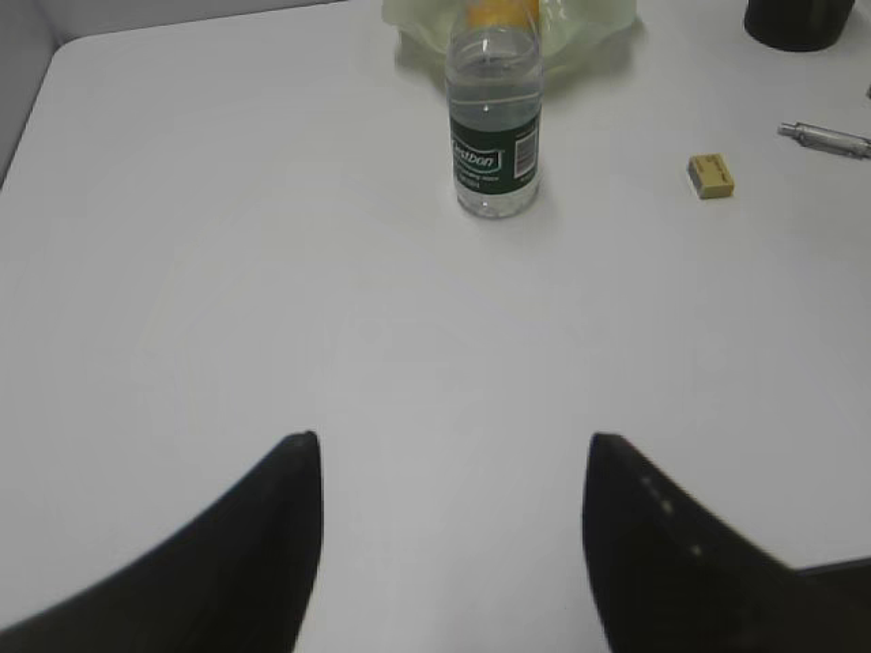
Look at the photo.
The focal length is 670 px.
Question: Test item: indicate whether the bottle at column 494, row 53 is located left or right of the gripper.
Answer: right

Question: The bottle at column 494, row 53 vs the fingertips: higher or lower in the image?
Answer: higher

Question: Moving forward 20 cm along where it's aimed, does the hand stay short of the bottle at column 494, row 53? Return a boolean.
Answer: true

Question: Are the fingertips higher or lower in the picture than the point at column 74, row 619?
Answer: higher

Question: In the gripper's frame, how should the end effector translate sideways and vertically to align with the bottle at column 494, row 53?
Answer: 2.8 cm right, then 7.1 cm up

